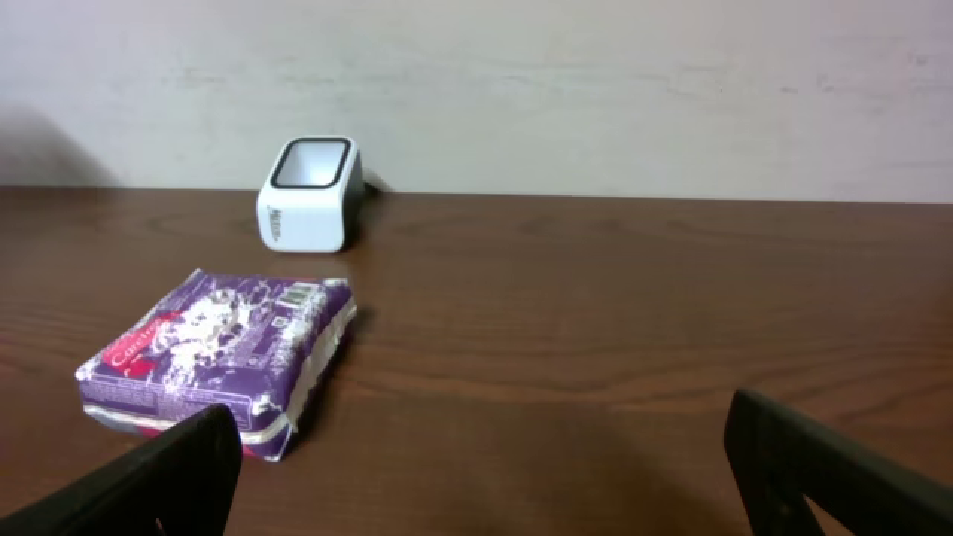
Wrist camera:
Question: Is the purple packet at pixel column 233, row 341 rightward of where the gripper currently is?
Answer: No.

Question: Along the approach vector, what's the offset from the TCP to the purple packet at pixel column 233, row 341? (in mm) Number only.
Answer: 167

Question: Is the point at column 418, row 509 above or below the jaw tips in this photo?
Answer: Below.

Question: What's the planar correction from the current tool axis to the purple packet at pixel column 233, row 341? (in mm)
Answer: left 142, down 87

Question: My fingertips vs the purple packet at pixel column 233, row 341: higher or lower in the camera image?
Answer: Lower.

